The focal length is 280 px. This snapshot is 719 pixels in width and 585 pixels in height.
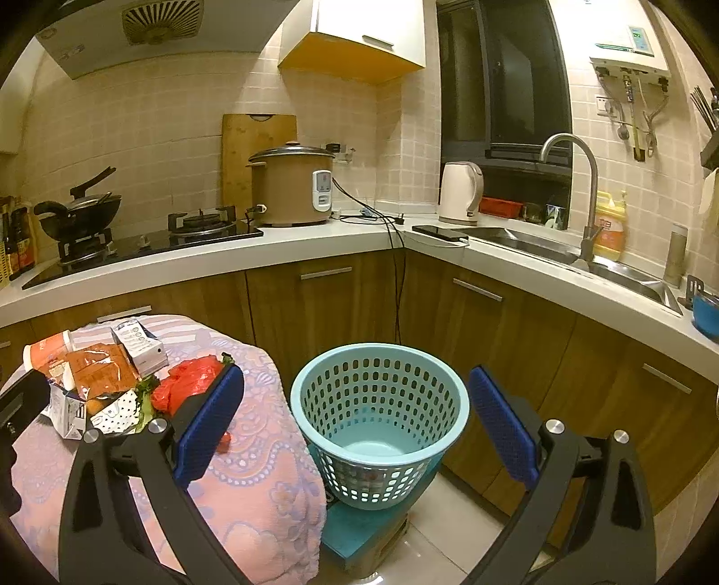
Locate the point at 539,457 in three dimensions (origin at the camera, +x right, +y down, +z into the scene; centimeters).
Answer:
(5.3, 4.8, 5.8)

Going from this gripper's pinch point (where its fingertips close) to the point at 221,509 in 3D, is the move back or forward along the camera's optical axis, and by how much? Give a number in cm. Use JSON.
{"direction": "forward", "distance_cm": 3.7}

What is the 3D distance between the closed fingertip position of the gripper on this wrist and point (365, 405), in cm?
47.1

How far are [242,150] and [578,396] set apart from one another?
1.30 metres

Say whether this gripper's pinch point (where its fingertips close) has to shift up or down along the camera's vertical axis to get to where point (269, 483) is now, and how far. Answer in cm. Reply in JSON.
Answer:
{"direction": "down", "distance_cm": 14.4}

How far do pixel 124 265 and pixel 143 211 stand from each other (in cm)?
57.3

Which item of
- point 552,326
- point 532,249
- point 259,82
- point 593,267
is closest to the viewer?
point 552,326

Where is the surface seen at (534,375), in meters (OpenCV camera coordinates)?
(0.391, 0.184, 0.507)

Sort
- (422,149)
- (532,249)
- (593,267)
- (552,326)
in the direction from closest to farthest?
(552,326) < (593,267) < (532,249) < (422,149)

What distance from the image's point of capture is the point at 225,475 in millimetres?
201

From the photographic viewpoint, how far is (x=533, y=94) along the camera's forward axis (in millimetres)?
802

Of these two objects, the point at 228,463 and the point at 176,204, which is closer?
the point at 228,463

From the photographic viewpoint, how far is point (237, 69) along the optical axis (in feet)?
2.60

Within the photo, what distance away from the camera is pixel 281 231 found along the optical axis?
0.70 metres

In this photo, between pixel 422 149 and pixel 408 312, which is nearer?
pixel 408 312

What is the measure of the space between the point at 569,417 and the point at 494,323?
296mm

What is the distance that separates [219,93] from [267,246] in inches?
32.43

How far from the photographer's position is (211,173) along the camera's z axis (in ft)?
3.02

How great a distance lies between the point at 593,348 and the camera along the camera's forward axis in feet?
1.25

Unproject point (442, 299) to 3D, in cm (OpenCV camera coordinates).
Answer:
(22.4, 1.9, 71.8)

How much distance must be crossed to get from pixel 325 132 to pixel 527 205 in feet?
3.10

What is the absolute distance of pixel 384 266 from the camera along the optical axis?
2.599 ft

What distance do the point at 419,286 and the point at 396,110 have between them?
2.963 feet

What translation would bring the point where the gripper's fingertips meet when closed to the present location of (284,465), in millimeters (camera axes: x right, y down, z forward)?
(-76, 140, 106)

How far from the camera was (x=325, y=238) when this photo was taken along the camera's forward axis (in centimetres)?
64.7

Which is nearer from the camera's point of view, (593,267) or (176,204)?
(593,267)

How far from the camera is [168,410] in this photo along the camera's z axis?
0.22m
